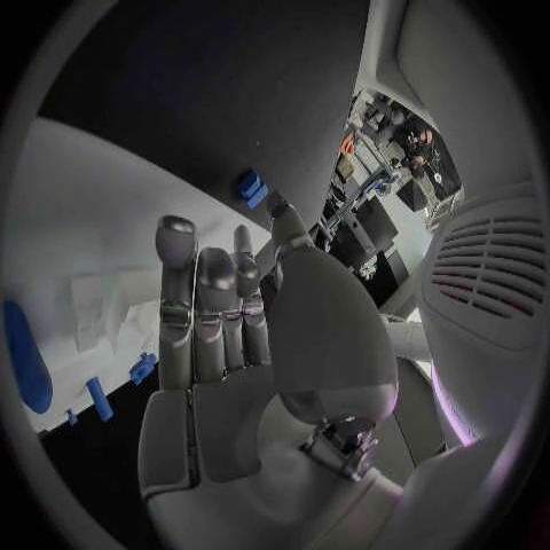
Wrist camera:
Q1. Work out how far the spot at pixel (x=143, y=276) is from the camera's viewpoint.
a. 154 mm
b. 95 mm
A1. b.

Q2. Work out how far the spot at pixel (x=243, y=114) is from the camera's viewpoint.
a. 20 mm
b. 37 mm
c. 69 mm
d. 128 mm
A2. c.

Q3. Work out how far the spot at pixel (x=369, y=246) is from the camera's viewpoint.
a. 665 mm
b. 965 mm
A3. b.

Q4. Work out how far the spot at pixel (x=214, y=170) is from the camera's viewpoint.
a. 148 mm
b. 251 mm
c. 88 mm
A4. c.

